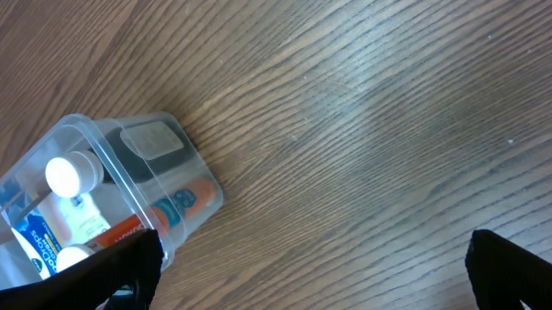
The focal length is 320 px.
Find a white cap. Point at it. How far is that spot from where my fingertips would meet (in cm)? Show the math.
Where the fingertips would meet: pixel (309, 248), depth ≈ 9.5 cm
White cap: pixel (75, 169), depth ≈ 21.4 cm
Forward = object depth - fingertip depth = 21.4 - 9.5 = 11.9 cm
Right of the fingertips ≈ -15.7 cm
Down from the fingertips ≈ -0.8 cm
Total distance = √(forward² + right² + down²) = √(11.9² + (-15.7)² + (-0.8)²) = 19.7 cm
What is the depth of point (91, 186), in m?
0.22
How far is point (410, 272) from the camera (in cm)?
28.0
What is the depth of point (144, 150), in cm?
25.8
